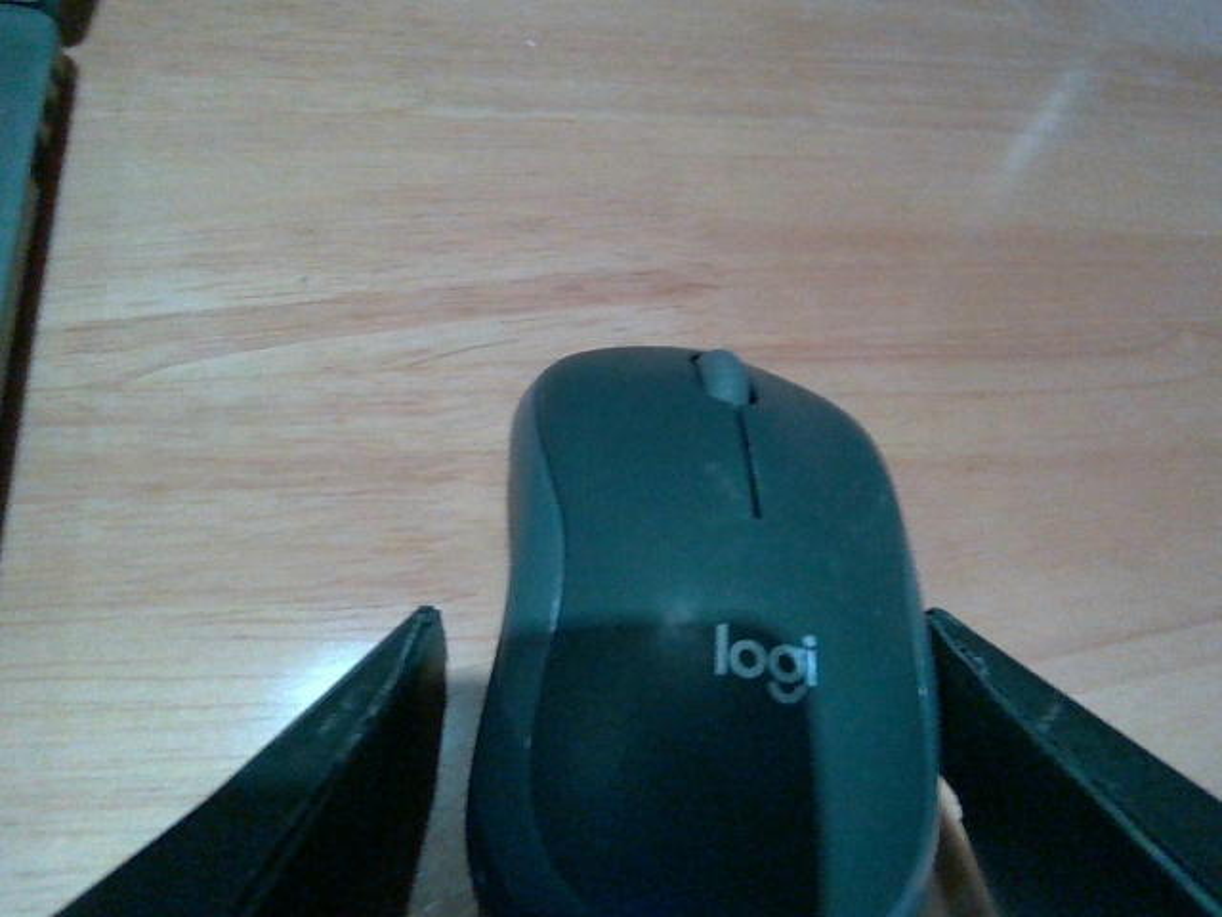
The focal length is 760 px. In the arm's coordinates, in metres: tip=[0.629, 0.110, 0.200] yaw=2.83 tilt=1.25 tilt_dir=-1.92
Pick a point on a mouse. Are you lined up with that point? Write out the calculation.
Mouse: pixel (707, 499)
Spot straight below the gripper: (671, 638)
Offset right in the image: about 0.001 m
Offset up in the image: about 0.010 m
Image right, in the arm's axes = (cos(yaw), sin(yaw)) = (cos(2.83), sin(2.83)) = (-0.952, 0.307)
Image up, in the arm's axes = (-sin(yaw), cos(yaw)) = (-0.307, -0.952)
Move = offset right * image right + offset up * image up = 0.001 * (-0.952, 0.307) + 0.010 * (-0.307, -0.952) = (-0.004, -0.009) m
New position = tip + move = (0.629, 0.110) + (-0.004, -0.009) = (0.625, 0.101) m
Distance to move = sqrt((-0.004)^2 + (-0.009)^2) = 0.010 m
Lined up (within 0.02 m)? 0.010 < 0.02, so yes
